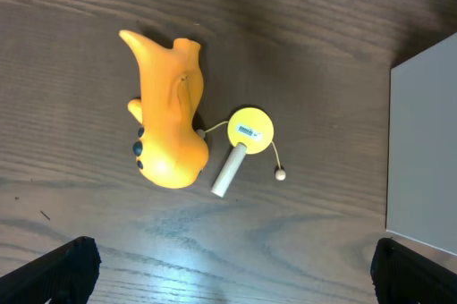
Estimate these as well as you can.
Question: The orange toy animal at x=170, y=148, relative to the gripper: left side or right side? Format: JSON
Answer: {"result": "left"}

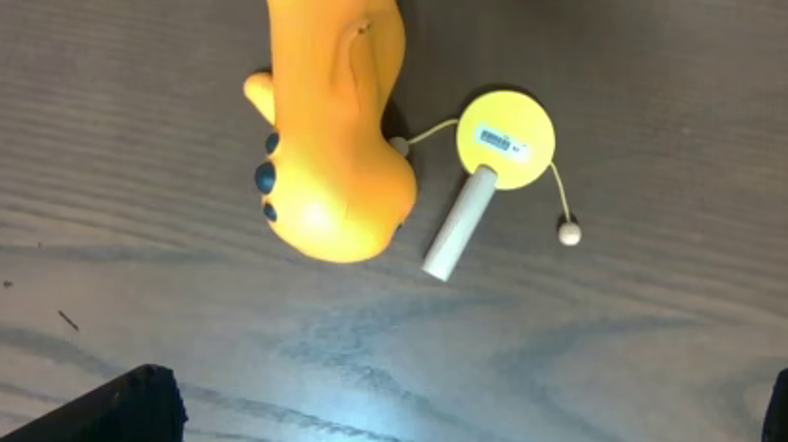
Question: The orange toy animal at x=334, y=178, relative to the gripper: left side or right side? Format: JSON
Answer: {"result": "left"}

